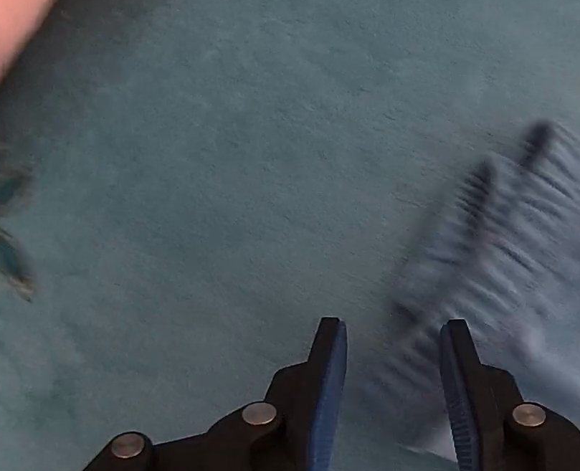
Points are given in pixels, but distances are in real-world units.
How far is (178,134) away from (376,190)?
6.9 cm

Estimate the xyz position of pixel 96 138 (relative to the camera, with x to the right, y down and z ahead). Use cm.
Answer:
(-6.7, -3.1, 13.8)

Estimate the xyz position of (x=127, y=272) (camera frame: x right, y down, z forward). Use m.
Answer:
(-0.052, 0.012, 0.133)

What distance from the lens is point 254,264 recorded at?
0.138m

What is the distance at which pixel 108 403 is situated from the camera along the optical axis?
0.127 m

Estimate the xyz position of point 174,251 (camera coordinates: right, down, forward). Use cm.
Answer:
(-3.6, 0.5, 13.6)

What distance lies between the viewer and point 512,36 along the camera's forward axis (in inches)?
6.36

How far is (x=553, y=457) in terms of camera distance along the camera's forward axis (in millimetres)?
56

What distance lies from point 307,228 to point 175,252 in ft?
0.140

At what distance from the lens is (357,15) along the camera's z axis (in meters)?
0.153

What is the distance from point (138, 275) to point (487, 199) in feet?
0.401

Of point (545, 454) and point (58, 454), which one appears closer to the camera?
point (545, 454)

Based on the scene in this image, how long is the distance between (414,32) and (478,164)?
5.8cm

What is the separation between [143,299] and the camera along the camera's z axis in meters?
0.132

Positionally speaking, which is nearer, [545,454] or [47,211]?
[545,454]

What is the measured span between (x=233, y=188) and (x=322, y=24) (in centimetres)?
7.0

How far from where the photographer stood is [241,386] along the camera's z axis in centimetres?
13.2

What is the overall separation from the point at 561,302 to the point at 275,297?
0.322 feet

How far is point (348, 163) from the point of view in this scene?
146 millimetres

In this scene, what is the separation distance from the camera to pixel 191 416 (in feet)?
0.424
